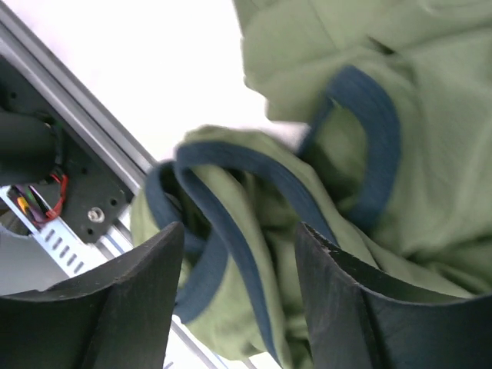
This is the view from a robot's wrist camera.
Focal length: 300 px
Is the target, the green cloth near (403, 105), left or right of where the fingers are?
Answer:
Hmm, right.
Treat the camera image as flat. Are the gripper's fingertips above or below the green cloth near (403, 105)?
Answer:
The gripper's fingertips appear below the green cloth near (403, 105) in the camera image.
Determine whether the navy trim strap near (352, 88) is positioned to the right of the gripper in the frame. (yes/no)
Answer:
Yes
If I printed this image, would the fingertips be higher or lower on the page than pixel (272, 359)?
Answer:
The fingertips are higher in the image.
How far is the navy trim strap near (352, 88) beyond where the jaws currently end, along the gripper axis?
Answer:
47 mm or so.
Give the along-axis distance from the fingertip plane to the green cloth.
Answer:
The green cloth is 34 mm ahead.
